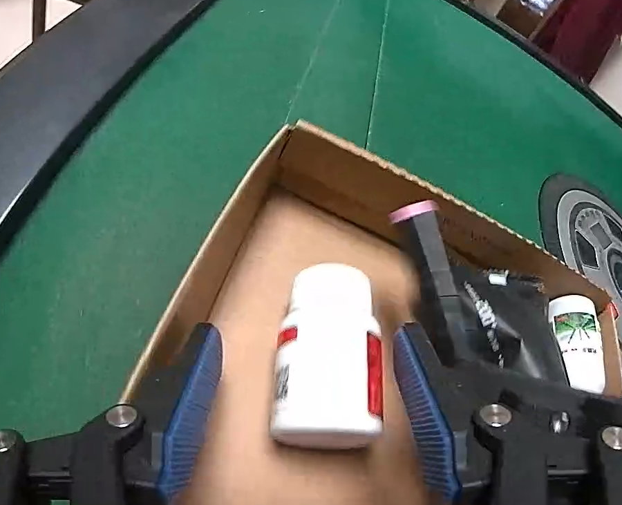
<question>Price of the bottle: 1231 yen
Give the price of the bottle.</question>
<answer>1231 yen</answer>
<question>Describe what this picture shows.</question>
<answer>A gripper with two fingers reaches around a white bottle in an open cardboard box that also holds a black packet, a dark object with a pink end and a smaller white container, all on a green surface.</answer>
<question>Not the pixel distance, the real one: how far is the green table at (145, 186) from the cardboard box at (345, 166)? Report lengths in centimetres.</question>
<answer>8.5</answer>
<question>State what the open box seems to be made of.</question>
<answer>Corrugated cardboard</answer>
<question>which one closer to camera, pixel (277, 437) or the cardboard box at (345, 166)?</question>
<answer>pixel (277, 437)</answer>
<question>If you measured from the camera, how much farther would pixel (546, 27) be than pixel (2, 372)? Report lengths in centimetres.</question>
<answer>90.2</answer>
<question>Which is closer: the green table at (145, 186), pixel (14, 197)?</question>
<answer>pixel (14, 197)</answer>
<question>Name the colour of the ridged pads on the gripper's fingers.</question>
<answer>Blue</answer>
